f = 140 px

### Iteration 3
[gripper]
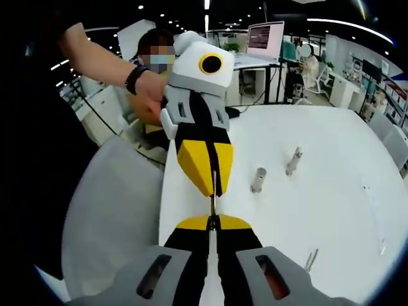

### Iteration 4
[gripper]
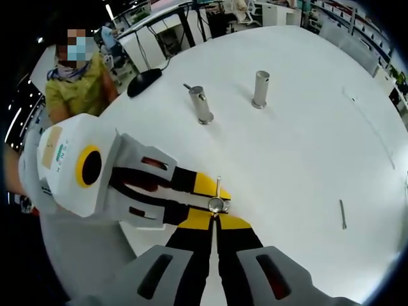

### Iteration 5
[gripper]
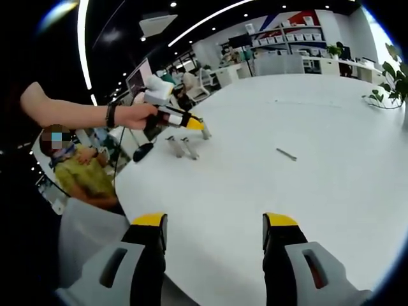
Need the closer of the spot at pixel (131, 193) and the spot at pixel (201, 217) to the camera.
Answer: The spot at pixel (201, 217).
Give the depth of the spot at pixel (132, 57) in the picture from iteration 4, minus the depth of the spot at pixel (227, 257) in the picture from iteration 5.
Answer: 106.7 centimeters.
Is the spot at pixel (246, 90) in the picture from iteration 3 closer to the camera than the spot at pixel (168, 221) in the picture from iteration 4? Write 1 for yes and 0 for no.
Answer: 0
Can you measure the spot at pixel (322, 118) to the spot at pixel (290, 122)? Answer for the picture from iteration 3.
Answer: 21.6 centimeters.
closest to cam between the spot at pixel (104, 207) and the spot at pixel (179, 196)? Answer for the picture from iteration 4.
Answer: The spot at pixel (104, 207).
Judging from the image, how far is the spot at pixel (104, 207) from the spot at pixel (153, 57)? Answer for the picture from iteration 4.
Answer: 194.0 centimeters.
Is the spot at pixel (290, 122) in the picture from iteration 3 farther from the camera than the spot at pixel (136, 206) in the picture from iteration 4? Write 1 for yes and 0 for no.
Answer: 1
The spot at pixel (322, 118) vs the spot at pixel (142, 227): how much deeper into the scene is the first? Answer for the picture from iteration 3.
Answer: 21.6 centimeters.
